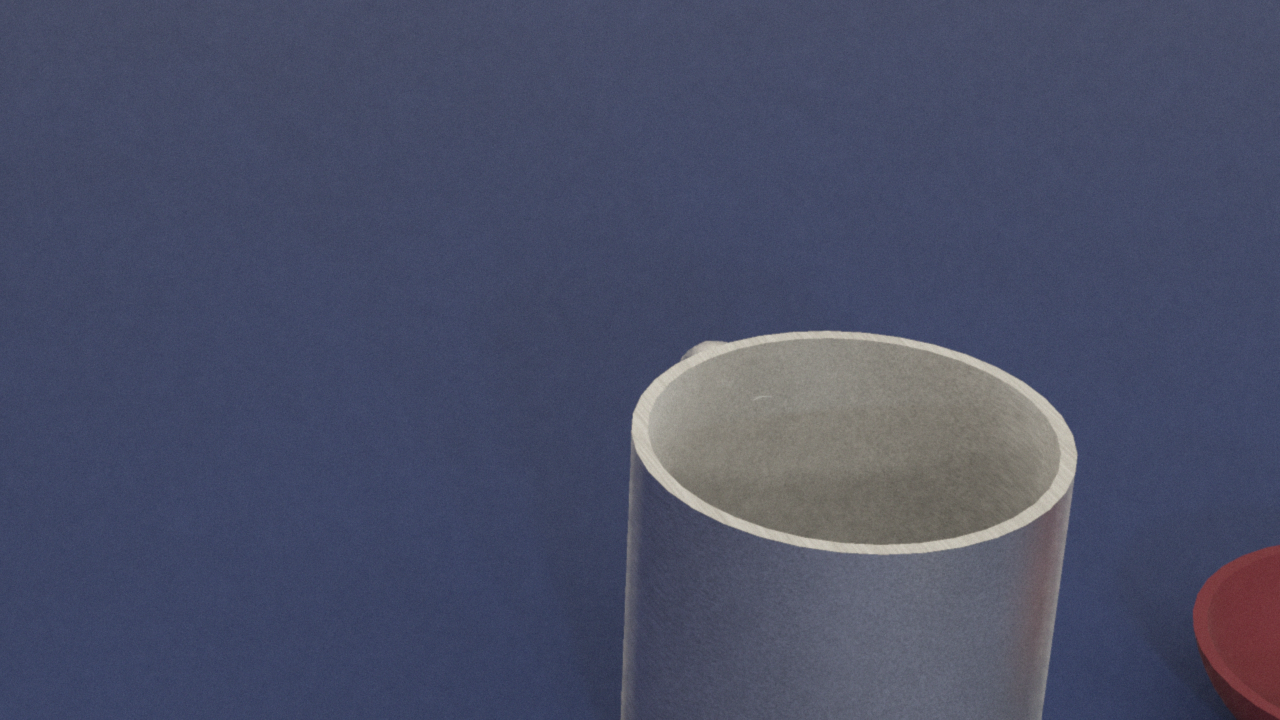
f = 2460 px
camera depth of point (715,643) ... 44 cm
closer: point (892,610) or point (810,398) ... point (892,610)
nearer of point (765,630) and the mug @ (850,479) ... point (765,630)
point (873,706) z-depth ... 44 cm
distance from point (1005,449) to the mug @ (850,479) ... 4 cm
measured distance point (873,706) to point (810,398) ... 8 cm
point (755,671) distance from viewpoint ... 44 cm
